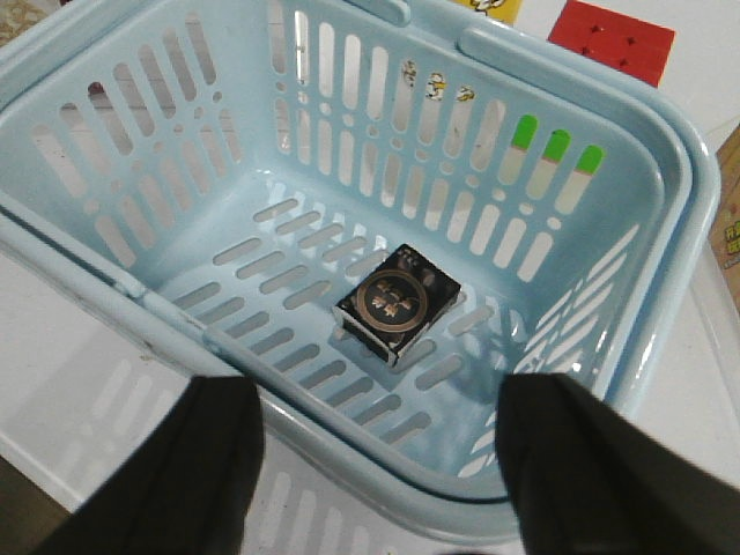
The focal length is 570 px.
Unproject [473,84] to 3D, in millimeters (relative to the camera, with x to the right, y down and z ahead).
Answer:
(58, -97, 311)

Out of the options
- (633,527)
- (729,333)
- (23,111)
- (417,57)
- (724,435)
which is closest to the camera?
(633,527)

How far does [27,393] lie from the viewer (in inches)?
14.88

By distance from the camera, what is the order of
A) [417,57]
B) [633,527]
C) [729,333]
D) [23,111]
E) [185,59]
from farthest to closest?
[729,333], [185,59], [417,57], [23,111], [633,527]

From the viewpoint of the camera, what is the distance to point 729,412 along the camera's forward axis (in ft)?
1.279

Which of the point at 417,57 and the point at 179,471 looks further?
the point at 417,57

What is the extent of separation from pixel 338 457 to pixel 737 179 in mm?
387

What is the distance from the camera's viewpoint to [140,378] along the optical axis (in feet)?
1.266

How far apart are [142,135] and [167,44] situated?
56 mm

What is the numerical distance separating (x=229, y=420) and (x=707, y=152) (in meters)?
0.251

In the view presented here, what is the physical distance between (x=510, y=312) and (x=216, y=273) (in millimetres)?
217

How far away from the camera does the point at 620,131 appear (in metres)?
0.283

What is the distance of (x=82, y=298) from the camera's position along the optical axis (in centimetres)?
21.4

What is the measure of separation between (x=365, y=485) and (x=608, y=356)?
0.322 feet

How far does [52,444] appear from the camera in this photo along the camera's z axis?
36.3 cm

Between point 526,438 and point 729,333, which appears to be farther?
point 729,333

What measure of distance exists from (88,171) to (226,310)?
0.130 m

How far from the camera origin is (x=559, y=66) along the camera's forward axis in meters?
0.284

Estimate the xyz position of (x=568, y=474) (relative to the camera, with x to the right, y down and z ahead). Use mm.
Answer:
(29, 31, 83)

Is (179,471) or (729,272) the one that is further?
(729,272)

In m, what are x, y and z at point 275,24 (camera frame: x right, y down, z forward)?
(-0.057, -0.152, 0.363)

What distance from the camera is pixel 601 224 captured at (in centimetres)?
31.6

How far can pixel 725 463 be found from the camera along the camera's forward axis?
14.66 inches
